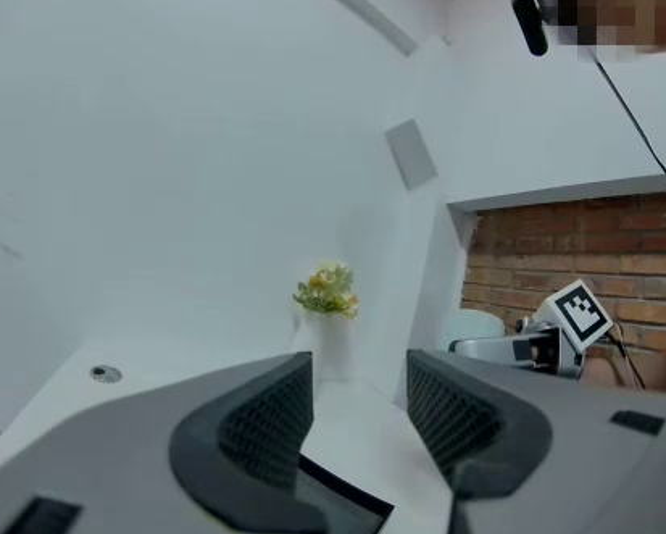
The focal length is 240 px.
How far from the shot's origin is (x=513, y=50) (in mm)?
549

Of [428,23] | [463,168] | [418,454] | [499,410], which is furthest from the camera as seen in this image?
[428,23]

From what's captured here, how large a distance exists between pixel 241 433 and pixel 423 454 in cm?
56.5

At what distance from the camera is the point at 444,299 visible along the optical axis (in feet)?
2.458

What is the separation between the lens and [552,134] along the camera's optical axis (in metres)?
0.442

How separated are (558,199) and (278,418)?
2.539 feet

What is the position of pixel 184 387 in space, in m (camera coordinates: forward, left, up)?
(0.066, 0.045, -0.037)

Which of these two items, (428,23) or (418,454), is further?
(428,23)

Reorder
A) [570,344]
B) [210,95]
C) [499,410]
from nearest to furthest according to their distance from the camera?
[499,410] < [570,344] < [210,95]

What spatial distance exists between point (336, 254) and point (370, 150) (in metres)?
0.368

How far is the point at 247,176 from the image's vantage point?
575 millimetres

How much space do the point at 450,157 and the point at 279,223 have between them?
2.029ft

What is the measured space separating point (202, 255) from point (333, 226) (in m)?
0.355

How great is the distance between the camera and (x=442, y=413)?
0.074 meters

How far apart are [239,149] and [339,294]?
1.430 feet

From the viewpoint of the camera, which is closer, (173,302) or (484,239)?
(173,302)

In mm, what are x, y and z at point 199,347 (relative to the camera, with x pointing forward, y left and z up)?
(550, 322, -196)

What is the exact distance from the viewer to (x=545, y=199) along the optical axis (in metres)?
0.502

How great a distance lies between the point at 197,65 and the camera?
46.8 cm

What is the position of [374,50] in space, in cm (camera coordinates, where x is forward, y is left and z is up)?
(73.0, -14.5, 84.6)

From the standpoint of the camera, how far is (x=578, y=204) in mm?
475

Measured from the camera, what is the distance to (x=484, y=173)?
0.621 meters

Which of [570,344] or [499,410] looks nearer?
[499,410]
